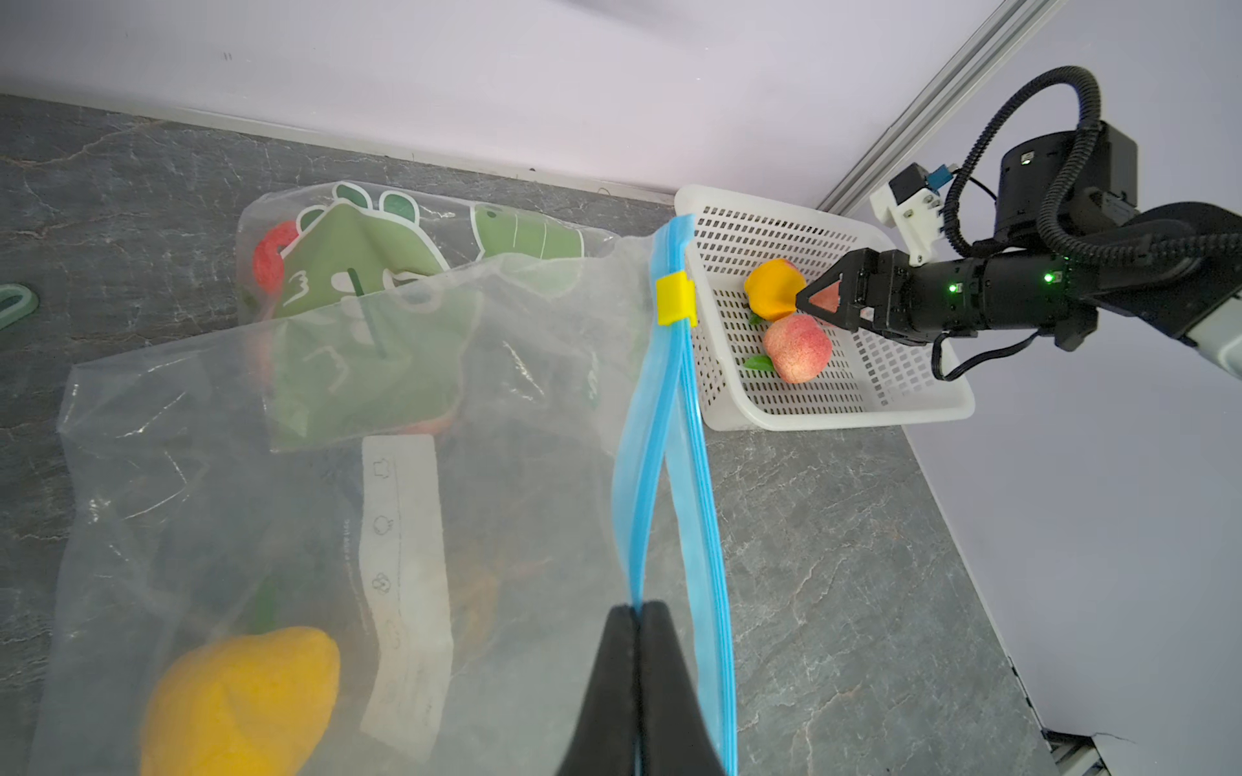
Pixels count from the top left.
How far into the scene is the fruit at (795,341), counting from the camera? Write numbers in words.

four hundred eighty-four millimetres

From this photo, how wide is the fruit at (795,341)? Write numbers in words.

sixty-five millimetres

